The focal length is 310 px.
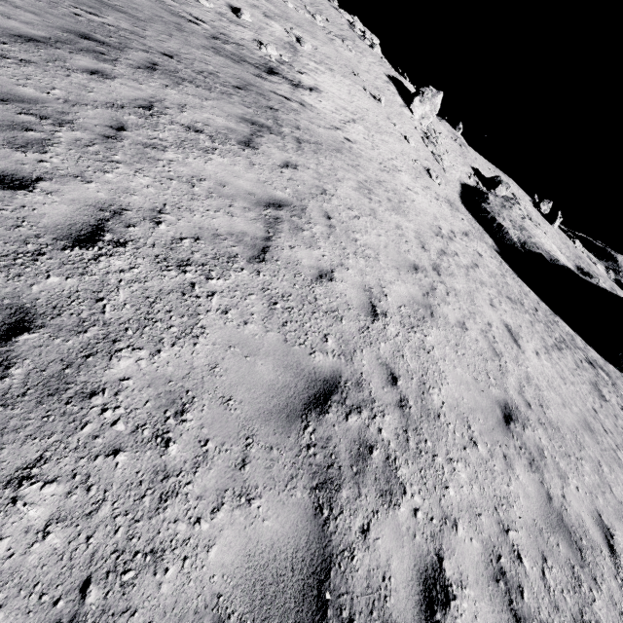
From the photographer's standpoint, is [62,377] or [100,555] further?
[62,377]

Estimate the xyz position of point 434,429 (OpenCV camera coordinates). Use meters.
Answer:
(1.64, 1.58, 4.15)

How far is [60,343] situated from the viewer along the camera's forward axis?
2.55 m

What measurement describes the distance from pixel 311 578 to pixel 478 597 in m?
1.74

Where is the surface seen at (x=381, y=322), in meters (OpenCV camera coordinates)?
(1.19, 0.19, 5.31)

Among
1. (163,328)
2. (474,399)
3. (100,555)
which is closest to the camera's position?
(100,555)

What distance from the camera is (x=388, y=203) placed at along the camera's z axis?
447 inches

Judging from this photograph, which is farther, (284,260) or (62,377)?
(284,260)

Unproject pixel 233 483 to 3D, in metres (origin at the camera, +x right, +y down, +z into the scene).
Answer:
(-0.62, 1.36, 2.47)

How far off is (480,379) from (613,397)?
40.8ft

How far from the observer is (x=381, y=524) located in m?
2.85

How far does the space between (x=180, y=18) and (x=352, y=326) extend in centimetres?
1609

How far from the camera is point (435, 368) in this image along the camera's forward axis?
534cm

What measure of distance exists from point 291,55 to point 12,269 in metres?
23.0

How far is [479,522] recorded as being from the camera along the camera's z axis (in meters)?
3.46

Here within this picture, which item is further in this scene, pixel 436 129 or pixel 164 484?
pixel 436 129

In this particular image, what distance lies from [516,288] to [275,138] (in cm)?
1679

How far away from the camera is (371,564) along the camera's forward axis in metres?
2.57

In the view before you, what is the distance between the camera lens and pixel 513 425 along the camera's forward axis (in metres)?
5.50

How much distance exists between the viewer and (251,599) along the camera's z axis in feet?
6.73

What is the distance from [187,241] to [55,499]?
3.06m

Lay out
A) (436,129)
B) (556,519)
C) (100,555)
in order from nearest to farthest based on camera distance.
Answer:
(100,555), (556,519), (436,129)

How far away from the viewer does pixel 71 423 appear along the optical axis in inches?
87.2
